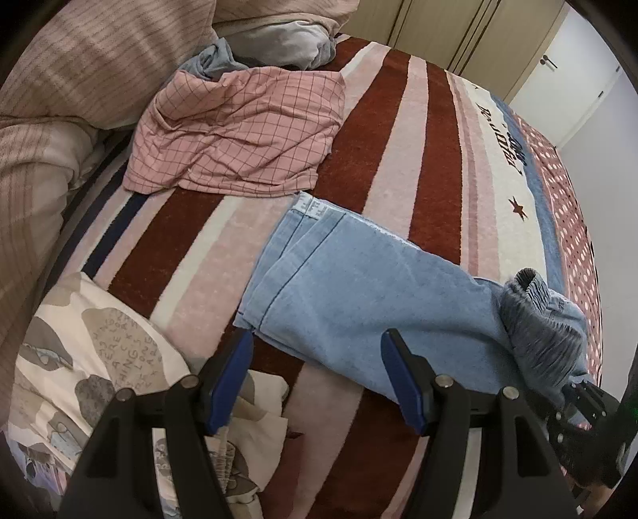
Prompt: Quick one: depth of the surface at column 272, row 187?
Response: 25.9 centimeters

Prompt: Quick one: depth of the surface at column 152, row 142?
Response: 23.2 centimeters

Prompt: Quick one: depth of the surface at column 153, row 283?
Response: 21.0 centimeters

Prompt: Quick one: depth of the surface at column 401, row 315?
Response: 20.8 centimeters

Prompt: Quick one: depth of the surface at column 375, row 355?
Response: 18.8 centimeters

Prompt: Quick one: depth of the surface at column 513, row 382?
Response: 17.8 centimeters

